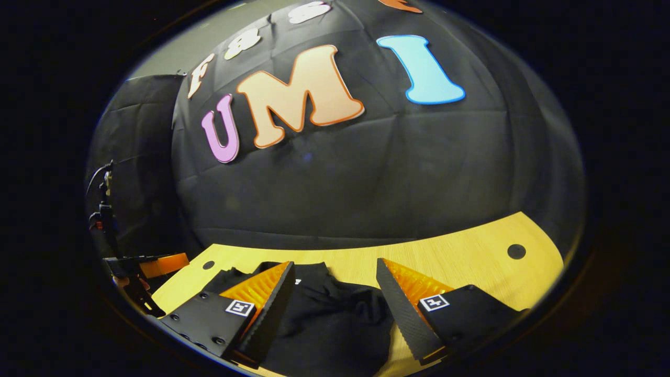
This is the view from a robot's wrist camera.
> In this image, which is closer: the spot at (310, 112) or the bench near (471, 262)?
the bench near (471, 262)
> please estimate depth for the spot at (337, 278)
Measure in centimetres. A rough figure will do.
31 centimetres
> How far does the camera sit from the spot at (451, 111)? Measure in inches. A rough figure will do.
11 inches
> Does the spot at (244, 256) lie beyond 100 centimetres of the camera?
nope
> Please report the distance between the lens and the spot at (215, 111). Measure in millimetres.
494 millimetres
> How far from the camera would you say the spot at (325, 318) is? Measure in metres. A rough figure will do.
0.21 metres
